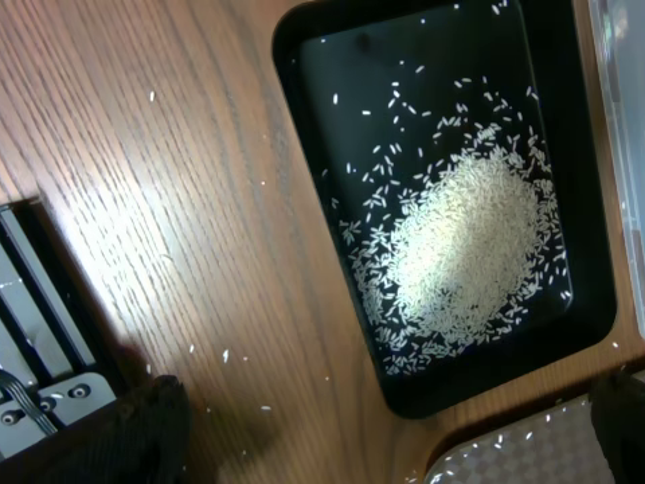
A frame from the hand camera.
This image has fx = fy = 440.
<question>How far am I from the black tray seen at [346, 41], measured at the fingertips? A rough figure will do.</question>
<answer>Approximately 25 cm</answer>
